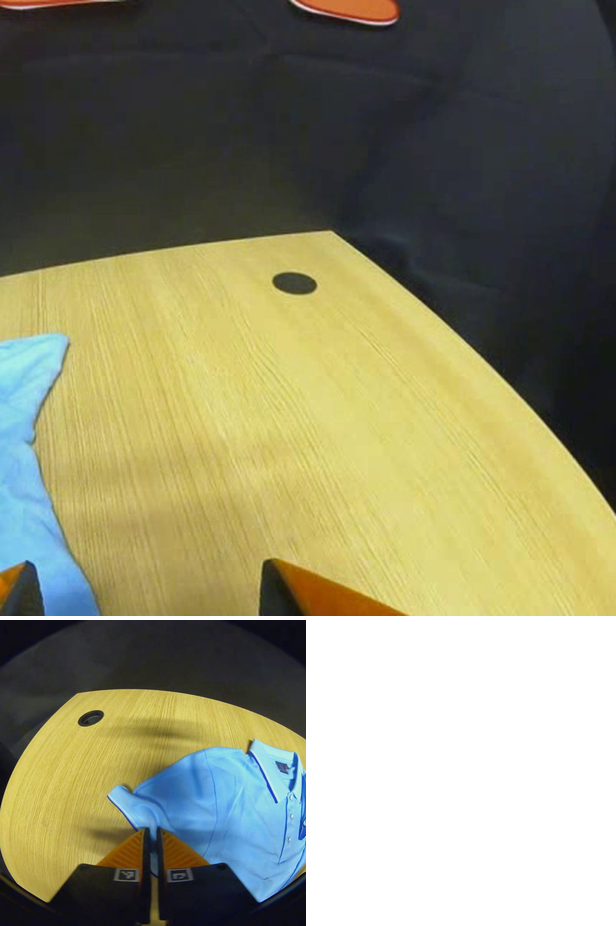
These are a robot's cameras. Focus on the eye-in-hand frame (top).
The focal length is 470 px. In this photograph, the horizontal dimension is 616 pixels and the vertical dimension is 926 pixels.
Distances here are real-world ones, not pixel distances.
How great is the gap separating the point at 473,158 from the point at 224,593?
0.66 m

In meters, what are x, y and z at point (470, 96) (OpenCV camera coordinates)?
(0.266, -0.344, 0.579)

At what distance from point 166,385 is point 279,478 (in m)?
0.14

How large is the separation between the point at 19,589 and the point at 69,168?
484 millimetres

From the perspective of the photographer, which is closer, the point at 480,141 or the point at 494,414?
the point at 494,414

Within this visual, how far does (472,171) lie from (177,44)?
43.5 centimetres

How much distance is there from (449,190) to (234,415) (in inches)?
19.97

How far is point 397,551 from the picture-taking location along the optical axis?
0.853 feet

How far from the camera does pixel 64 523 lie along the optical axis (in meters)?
0.23

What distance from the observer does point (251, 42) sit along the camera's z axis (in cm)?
43.3

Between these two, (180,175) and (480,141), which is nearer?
(180,175)

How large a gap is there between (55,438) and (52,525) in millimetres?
90

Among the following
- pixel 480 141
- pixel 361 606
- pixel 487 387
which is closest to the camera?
pixel 361 606

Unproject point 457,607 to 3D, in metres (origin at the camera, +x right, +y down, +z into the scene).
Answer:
(0.117, 0.199, 0.226)

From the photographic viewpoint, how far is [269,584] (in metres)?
0.12

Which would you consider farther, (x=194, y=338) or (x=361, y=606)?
(x=194, y=338)

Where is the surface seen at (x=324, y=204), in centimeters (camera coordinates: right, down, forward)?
(3.2, -16.7, 65.3)

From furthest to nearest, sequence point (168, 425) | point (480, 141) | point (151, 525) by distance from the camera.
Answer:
point (480, 141)
point (168, 425)
point (151, 525)

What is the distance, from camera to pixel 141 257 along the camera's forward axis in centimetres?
56.4

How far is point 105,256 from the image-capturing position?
55.5 centimetres

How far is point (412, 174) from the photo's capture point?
2.160 ft

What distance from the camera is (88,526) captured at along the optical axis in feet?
0.77

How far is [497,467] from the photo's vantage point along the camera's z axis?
337mm
